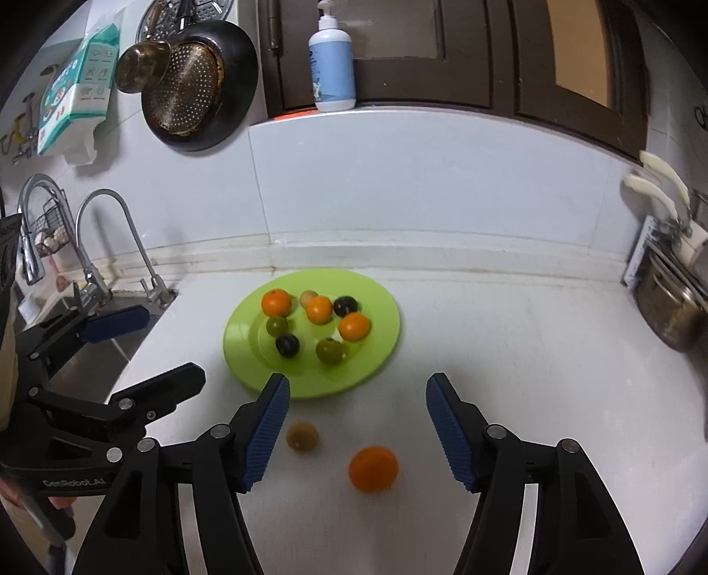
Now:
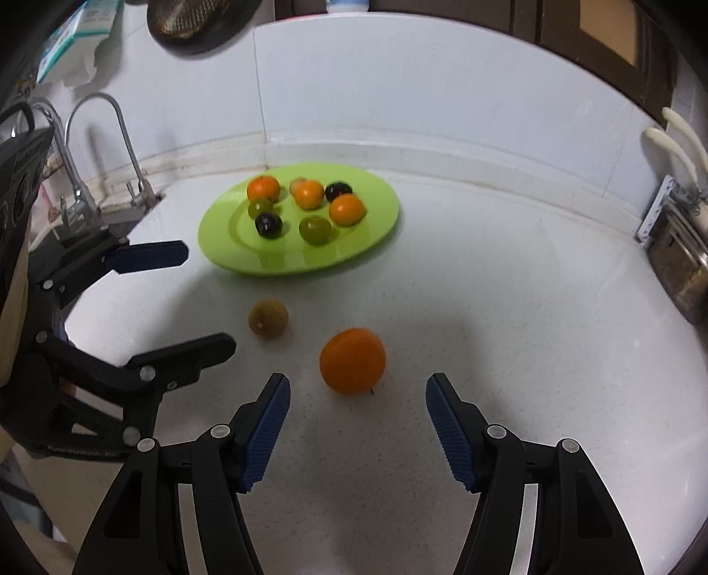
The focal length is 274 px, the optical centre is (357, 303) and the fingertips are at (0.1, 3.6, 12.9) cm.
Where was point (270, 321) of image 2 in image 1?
[305, 441]
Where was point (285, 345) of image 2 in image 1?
[316, 455]
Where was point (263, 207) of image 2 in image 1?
[279, 325]
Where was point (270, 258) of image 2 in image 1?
[290, 373]
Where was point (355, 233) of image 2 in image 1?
[364, 347]
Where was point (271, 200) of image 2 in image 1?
[285, 315]
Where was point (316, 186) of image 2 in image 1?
[325, 303]
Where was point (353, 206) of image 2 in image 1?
[360, 324]
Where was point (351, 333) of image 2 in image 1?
[372, 451]
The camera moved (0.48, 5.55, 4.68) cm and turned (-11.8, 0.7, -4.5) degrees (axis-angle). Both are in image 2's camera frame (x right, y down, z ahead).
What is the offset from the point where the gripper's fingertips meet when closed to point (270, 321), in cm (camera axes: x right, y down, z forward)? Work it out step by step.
Same point in image 1: (305, 441)
Lens distortion: too large to triangulate
Depth by eye ≈ 17.8 cm
Right of the camera ≈ -5.9 cm
Down from the camera ≈ 1.2 cm
From the fingertips = (right, down, depth) - fingertips = (-5.9, 1.2, 17.8) - (0.1, 3.6, 12.9) = (-6.0, -2.4, 4.9) cm
Would closing now pinch that exact spot? no
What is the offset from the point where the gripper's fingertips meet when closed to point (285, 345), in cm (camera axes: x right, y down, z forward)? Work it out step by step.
Same point in image 1: (316, 455)
Lens distortion: too large to triangulate
Depth by eye ≈ 19.0 cm
Right of the camera ≈ -5.2 cm
Down from the camera ≈ 3.0 cm
From the fingertips = (right, down, depth) - fingertips = (-5.2, 3.0, 19.0) - (0.1, 3.6, 12.9) = (-5.3, -0.6, 6.1) cm
Would closing now pinch that exact spot? no
